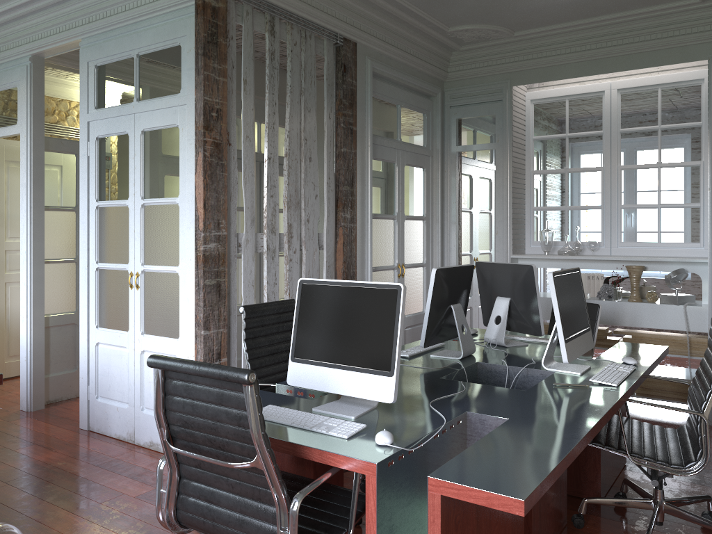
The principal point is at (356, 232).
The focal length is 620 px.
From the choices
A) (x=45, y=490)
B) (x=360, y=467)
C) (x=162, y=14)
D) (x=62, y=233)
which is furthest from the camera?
(x=62, y=233)

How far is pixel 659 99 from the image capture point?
4977 mm

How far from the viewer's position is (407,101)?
5175 millimetres

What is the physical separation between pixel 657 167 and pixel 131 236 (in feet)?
13.3

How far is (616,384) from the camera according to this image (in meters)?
2.66

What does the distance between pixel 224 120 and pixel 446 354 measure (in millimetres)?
1765

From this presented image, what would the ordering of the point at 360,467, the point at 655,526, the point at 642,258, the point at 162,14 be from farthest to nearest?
1. the point at 642,258
2. the point at 162,14
3. the point at 655,526
4. the point at 360,467

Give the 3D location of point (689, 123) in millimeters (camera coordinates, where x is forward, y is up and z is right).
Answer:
(4864, 862, 2634)

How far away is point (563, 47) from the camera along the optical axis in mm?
4988

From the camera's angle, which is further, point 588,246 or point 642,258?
point 588,246

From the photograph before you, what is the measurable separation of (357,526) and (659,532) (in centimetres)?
141

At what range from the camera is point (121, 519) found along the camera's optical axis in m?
3.00

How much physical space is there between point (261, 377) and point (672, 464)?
189 cm

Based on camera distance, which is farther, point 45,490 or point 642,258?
point 642,258

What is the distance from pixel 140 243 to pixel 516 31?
329 centimetres

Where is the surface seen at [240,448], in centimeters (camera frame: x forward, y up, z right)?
(177, -62, -33)

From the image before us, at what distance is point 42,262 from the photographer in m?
4.87

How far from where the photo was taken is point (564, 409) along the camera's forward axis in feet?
7.60

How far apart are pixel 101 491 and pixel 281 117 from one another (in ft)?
12.6

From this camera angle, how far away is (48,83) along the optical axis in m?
6.20

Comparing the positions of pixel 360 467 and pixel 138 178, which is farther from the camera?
pixel 138 178

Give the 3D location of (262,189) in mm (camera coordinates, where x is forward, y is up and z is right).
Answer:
(5926, 415, -900)

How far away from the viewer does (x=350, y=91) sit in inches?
174
